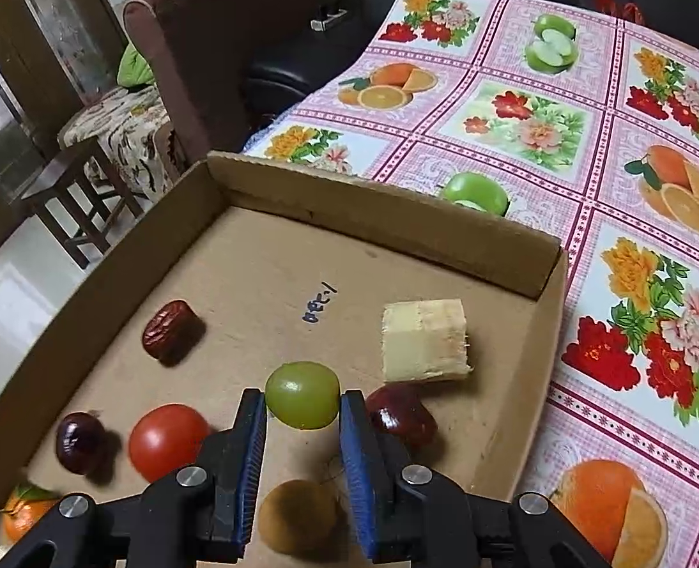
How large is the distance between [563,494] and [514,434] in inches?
1.61

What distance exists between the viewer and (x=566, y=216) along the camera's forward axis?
196mm

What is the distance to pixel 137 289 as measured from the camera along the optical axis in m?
0.198

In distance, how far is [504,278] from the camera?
170mm

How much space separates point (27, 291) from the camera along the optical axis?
1.545 m

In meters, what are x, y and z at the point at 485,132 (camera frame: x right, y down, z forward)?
(0.097, -0.105, 0.248)

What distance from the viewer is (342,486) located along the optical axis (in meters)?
0.131

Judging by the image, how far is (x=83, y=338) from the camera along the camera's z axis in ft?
0.566

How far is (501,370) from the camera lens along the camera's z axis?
15.1 cm

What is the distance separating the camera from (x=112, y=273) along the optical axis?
0.603ft

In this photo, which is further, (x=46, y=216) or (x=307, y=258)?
(x=46, y=216)

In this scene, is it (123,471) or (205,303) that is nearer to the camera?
(123,471)

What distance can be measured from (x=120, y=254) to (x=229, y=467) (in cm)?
15.6

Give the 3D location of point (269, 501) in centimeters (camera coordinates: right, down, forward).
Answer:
(-2.4, 7.1, 11.2)

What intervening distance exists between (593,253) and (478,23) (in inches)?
10.36

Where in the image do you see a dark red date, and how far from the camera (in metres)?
[407,413], 0.125 metres

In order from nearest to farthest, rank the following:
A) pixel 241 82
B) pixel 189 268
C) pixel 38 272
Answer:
pixel 189 268 < pixel 241 82 < pixel 38 272

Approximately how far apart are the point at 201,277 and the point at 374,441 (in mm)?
150

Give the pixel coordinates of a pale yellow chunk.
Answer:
[424,349]
